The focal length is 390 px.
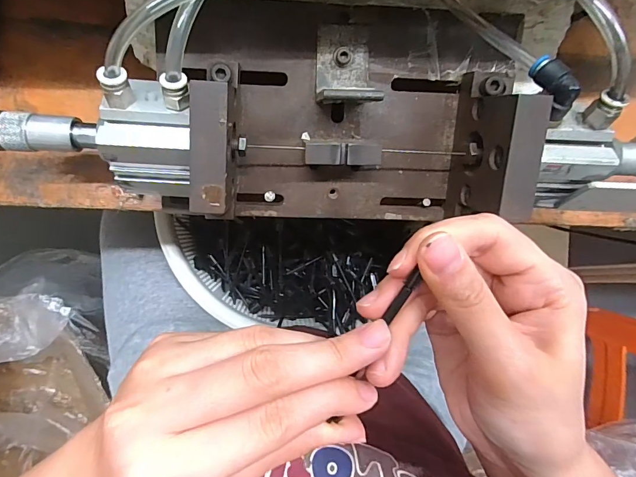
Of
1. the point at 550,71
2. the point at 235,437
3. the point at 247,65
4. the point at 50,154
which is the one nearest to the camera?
the point at 235,437

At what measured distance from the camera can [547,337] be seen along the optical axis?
0.162 m

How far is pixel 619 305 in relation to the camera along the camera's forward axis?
117.1 centimetres

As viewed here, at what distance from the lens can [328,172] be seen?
282mm

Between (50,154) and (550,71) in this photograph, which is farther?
(50,154)

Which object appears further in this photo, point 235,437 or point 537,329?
point 537,329

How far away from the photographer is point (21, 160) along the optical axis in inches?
11.11

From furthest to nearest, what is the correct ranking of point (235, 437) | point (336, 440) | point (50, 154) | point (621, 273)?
point (621, 273), point (50, 154), point (336, 440), point (235, 437)

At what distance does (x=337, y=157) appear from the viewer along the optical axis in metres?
0.249

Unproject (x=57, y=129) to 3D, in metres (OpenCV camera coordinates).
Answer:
(-0.155, -0.066, 0.219)

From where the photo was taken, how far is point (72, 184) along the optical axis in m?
0.286

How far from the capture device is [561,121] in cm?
23.5

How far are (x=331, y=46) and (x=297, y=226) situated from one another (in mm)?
241

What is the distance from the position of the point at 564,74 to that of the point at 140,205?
0.291m

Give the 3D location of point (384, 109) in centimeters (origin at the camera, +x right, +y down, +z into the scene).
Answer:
(4.7, -9.3, 27.3)

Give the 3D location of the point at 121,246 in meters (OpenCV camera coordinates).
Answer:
(-0.256, 0.009, 0.494)

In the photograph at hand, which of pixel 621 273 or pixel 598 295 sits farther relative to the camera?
pixel 598 295

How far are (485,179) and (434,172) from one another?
0.166 ft

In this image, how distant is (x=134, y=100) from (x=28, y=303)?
0.496m

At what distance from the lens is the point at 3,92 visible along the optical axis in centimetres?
27.7

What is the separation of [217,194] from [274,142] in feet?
0.261

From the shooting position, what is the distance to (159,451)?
127 millimetres

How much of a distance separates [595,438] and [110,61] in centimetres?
86.5
